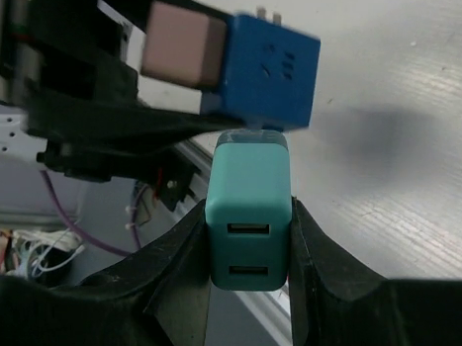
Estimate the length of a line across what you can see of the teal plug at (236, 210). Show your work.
Actual size ~ 2.6 cm
Edge pixels: (205, 210), (292, 210)
Apparent size = 292 - 205 = 87 px
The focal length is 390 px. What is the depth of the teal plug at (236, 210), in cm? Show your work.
Distance = focal length * actual size / apparent size = 390 * 2.6 / 87 = 11.7 cm
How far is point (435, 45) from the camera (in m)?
0.279
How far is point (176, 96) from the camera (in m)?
0.567
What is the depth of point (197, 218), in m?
0.118
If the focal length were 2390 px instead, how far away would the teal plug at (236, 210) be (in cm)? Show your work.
Distance = focal length * actual size / apparent size = 2390 * 2.6 / 87 = 71.4 cm
